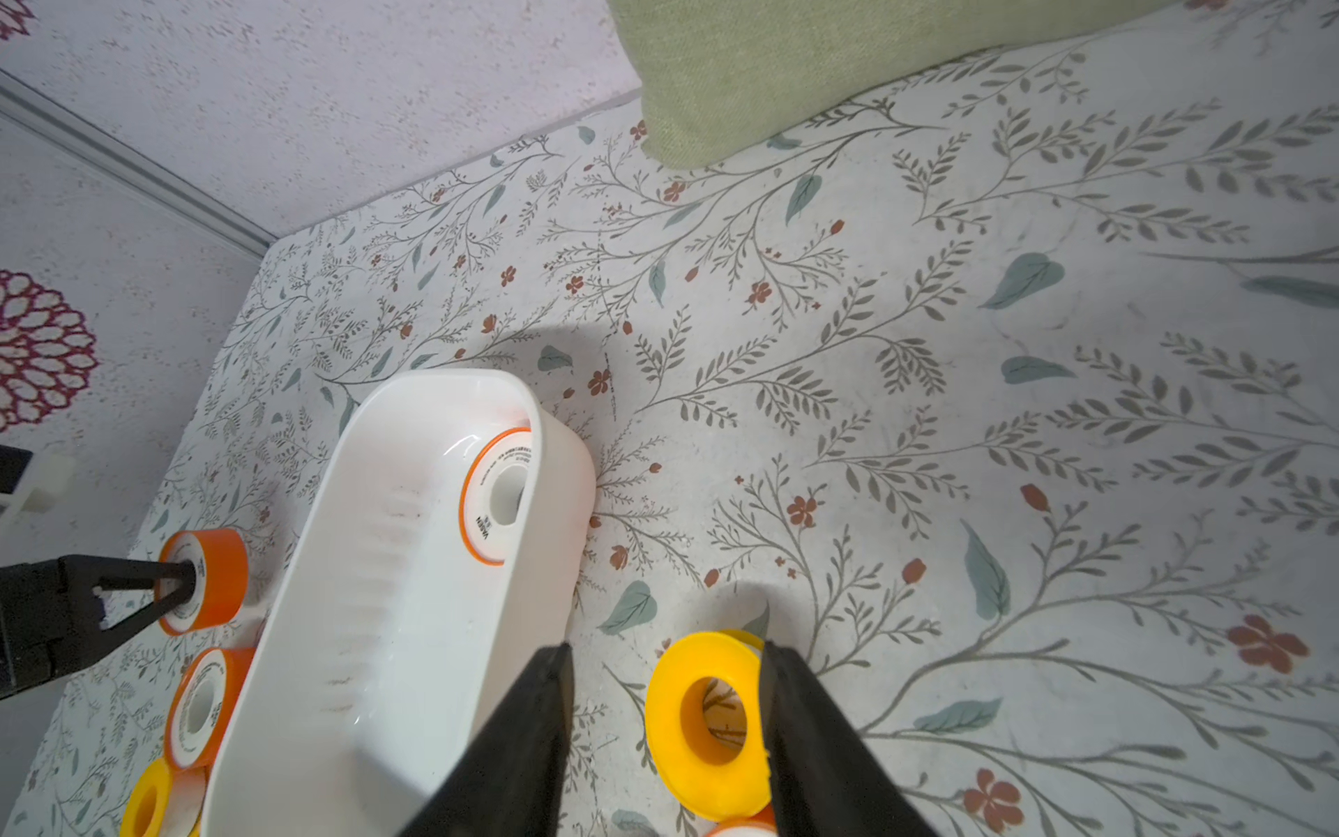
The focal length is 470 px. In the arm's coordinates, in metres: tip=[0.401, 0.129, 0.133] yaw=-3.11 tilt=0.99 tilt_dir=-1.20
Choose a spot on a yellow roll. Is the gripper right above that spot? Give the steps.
Yellow roll: at (674, 695)
Spot straight below the gripper: (800, 662)
Gap right in the image ≈ -0.046 m
Gap up in the image ≈ -0.011 m
Image right, in the arm's axes = (cos(yaw), sin(yaw)) = (cos(-3.11), sin(-3.11)) = (-1.000, -0.032)
Image up, in the arm's axes = (-sin(yaw), cos(yaw)) = (0.032, -1.000)
Move = gap right · image right + gap up · image up = -0.046 · (-1.000, -0.032) + (-0.011) · (0.032, -1.000) = (0.046, 0.012) m
Goal = tip + move = (0.401, 0.129) + (0.046, 0.012) = (0.447, 0.141) m
Length of the move = √(0.046² + 0.012²) = 0.048 m
Lined up (within 0.02 m)? 0.048 ≥ 0.02, so no
